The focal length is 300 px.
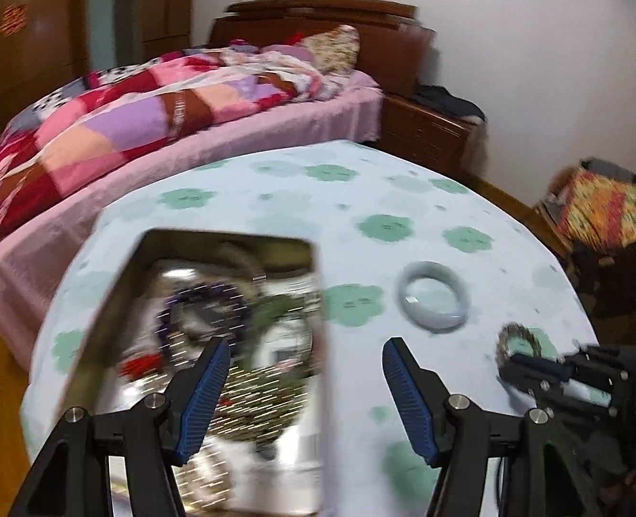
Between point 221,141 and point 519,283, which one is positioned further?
point 221,141

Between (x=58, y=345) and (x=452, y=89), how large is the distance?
6.681 ft

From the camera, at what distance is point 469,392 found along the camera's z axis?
0.631 ft

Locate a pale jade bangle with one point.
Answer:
(433, 302)

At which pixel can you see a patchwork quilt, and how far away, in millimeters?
(149, 128), 695 millimeters

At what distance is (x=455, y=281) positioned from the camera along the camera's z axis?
0.265 m

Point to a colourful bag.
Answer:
[603,209]

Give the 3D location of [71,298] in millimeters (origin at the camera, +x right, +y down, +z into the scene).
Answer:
(-225, 36, 198)

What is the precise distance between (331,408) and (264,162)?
1.077 feet

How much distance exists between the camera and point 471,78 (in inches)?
53.68

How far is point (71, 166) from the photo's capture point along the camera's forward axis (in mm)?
537

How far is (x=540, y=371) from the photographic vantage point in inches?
6.44

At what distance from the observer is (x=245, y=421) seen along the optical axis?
6.15 inches

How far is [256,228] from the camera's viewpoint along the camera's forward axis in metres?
0.299

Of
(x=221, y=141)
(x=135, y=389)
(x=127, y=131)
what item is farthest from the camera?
(x=221, y=141)

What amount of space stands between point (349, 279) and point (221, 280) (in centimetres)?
11.4

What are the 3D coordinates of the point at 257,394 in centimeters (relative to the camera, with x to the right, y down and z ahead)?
(-3.8, 8.6, 17.0)

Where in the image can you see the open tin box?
[287, 486]

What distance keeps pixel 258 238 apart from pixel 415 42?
5.689 ft

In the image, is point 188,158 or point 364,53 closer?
point 188,158

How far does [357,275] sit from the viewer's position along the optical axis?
271 millimetres
